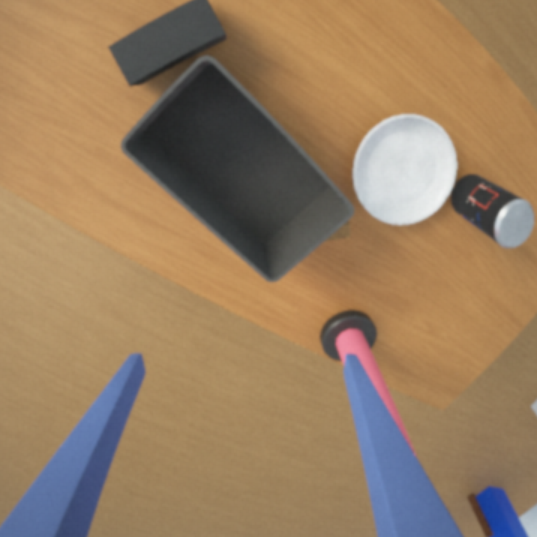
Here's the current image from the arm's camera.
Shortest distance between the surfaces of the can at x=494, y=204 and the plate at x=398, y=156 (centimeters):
1.0 cm
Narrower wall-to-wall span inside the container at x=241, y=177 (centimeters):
11.7 cm
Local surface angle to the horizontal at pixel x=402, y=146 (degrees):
0 deg
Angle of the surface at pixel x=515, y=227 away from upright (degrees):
90 deg
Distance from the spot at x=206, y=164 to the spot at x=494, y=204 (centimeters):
35.8 cm
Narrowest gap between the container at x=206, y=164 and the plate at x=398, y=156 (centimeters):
2.6 cm
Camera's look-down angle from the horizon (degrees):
62 deg
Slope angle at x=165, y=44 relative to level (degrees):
0 deg
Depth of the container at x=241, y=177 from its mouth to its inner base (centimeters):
10.1 cm
